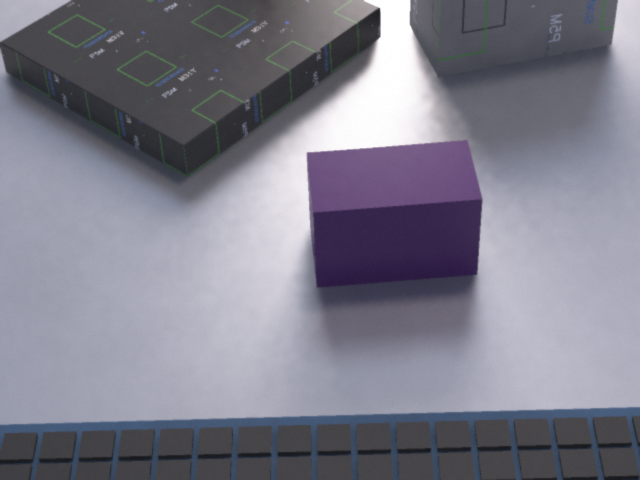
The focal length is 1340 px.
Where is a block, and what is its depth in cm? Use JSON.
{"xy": [394, 213], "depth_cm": 70.5}
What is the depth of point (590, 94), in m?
0.856
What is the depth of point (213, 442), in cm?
64.2
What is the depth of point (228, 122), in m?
0.816
